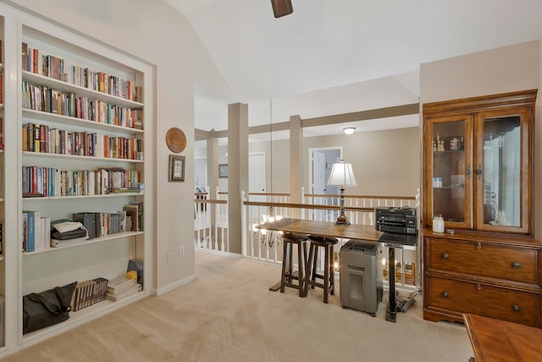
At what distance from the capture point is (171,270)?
302cm

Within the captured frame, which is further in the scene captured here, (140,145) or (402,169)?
(402,169)

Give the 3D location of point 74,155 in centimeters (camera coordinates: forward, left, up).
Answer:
(226, 165, 21)

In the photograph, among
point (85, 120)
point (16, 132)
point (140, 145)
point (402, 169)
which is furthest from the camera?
point (402, 169)

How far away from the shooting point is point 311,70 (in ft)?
11.1

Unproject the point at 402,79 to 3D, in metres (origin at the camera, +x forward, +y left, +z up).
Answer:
(3.72, -1.83, 1.41)

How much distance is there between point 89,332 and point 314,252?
219 cm

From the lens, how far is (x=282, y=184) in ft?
26.8

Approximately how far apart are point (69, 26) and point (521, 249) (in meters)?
3.91

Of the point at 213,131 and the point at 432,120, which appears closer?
the point at 432,120

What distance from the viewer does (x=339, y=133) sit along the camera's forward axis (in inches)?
288

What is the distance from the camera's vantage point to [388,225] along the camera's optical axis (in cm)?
269

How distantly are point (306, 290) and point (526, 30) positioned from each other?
10.1 ft

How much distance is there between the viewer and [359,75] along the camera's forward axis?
3250mm

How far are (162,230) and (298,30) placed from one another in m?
2.67

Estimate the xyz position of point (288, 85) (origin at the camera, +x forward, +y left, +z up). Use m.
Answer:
(3.71, -0.24, 1.32)

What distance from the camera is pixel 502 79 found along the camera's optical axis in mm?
2396

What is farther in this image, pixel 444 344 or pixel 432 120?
pixel 432 120

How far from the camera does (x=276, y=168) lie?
8.30 metres

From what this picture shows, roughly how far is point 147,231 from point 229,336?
139 cm

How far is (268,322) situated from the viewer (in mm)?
2326

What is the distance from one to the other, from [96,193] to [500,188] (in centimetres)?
359

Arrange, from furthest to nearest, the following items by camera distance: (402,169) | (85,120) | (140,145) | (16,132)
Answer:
(402,169) → (140,145) → (85,120) → (16,132)
